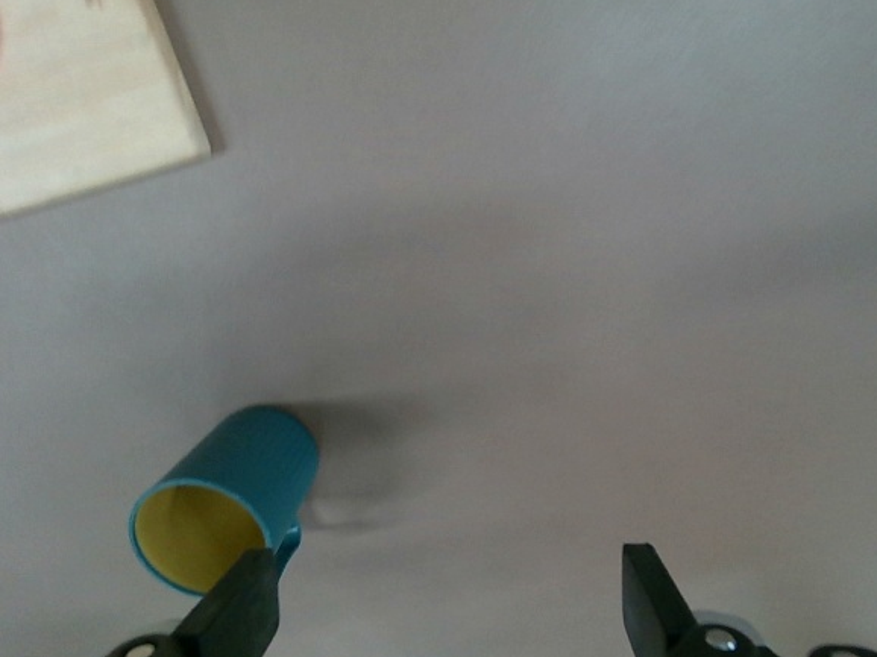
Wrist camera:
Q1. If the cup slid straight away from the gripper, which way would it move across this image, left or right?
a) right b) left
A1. b

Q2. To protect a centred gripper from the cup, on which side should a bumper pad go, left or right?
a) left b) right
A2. a

